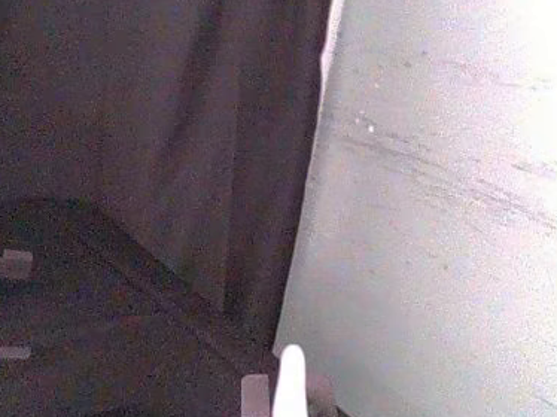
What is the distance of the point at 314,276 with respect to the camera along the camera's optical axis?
3.079 ft

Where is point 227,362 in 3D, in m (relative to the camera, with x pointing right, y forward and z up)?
(-0.047, 0.533, -0.138)

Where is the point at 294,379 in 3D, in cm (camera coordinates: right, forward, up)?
(0.4, 15.1, -4.3)

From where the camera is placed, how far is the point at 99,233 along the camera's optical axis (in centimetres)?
76.2

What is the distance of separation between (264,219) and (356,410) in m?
0.315

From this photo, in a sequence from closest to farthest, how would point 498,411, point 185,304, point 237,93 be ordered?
point 185,304 → point 498,411 → point 237,93

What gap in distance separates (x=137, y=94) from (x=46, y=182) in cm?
18.3

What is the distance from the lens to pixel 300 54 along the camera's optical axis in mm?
845

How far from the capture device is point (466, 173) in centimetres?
73.6

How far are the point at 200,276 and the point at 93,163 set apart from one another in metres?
0.252

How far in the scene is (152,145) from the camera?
86.1cm

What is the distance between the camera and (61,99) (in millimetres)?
786

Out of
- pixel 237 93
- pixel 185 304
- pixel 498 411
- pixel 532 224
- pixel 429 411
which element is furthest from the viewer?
pixel 237 93

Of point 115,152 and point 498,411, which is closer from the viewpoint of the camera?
point 498,411

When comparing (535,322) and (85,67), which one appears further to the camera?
(85,67)

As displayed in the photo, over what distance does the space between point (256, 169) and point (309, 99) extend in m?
0.132

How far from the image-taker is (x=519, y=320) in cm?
70.6

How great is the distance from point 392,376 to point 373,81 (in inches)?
16.34

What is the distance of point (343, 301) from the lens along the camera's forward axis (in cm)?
89.8

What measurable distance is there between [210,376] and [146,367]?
0.056m

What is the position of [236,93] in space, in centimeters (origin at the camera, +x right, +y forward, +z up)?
(-6.3, 86.1, 17.2)

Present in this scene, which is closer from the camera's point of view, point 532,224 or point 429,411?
point 532,224

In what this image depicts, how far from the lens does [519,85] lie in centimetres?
67.9
